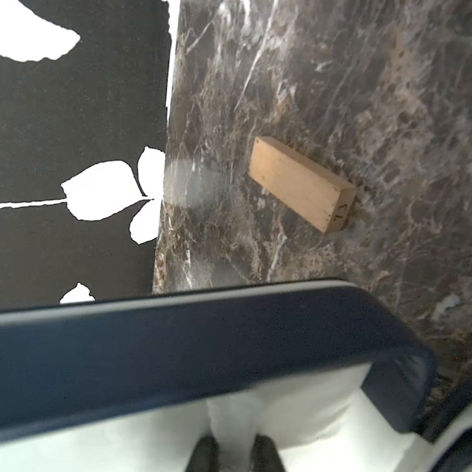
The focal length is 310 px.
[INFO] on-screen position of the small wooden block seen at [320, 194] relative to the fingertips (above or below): above
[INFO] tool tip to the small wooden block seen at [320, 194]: 122 mm
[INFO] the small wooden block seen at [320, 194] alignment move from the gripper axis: 46 mm to the right; 47 mm up
